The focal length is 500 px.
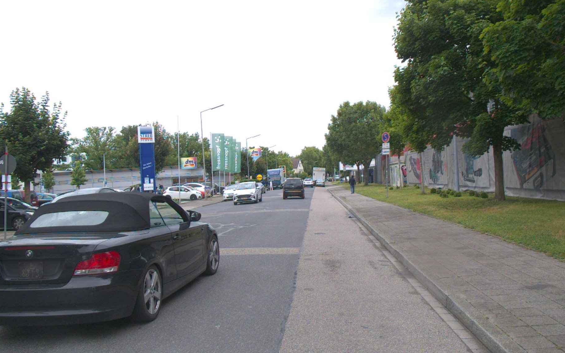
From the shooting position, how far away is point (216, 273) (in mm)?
8086

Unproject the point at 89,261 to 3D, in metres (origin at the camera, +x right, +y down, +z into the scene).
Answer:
(-1.75, 0.73, 4.55)

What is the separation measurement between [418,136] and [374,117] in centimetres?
4227

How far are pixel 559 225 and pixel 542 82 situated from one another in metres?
2.90

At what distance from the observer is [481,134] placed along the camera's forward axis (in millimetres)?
16608

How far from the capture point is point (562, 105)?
9.84 metres

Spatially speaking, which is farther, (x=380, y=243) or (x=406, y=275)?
(x=380, y=243)

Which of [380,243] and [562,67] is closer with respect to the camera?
[562,67]

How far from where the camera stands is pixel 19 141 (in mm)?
25251

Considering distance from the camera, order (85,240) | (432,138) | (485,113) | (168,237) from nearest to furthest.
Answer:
(85,240) → (168,237) → (485,113) → (432,138)

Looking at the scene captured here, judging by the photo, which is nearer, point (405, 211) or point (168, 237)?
point (168, 237)

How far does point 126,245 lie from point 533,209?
505 inches

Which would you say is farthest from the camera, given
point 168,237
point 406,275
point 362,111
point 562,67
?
point 362,111

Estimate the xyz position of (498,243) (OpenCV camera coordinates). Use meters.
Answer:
(4.12, 1.23, 9.46)

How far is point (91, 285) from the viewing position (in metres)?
4.43

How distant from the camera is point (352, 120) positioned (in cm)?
6072

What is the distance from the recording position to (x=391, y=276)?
7.94 m

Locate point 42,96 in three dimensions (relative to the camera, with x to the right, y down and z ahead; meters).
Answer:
(-12.66, -4.02, 26.53)

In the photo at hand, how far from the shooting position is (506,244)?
9341 millimetres

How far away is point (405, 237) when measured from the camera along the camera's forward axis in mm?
11528

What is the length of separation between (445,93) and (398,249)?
8.63 meters

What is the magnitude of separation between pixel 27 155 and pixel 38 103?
3252 mm

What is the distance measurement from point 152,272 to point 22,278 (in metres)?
1.47
